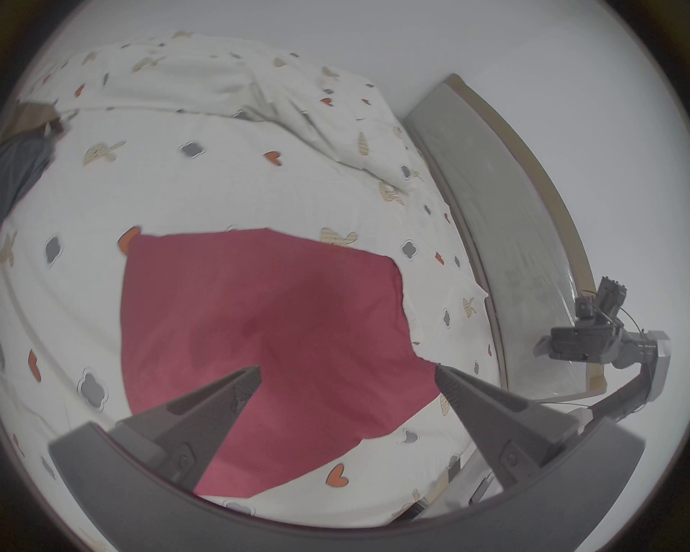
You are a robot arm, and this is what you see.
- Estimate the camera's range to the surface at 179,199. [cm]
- 19.2 centimeters
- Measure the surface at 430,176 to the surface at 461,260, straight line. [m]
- 0.398 meters
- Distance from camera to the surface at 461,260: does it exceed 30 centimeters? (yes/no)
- Yes
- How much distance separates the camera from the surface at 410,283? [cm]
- 38.0 centimeters
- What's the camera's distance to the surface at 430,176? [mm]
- 709 millimeters
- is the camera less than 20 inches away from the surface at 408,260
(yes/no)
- Yes
